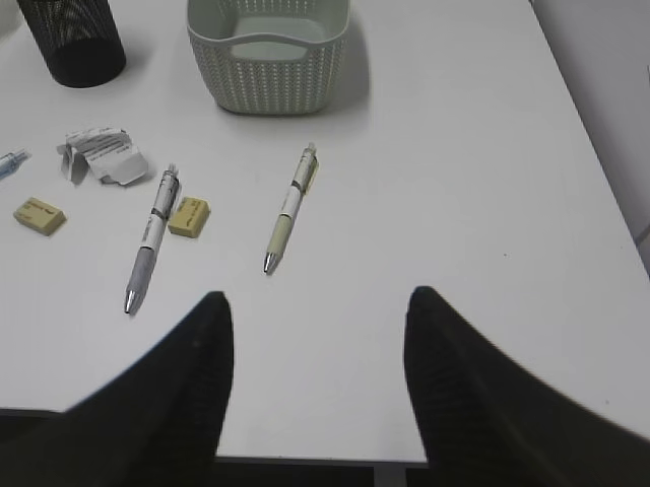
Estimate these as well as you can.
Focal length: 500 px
Which direction of camera yaw, right or left, would bring the eraser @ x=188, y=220 closer to the middle of the image? left
If I tell the robot to shift its gripper leftward in the camera frame, will that help it reach the eraser? yes
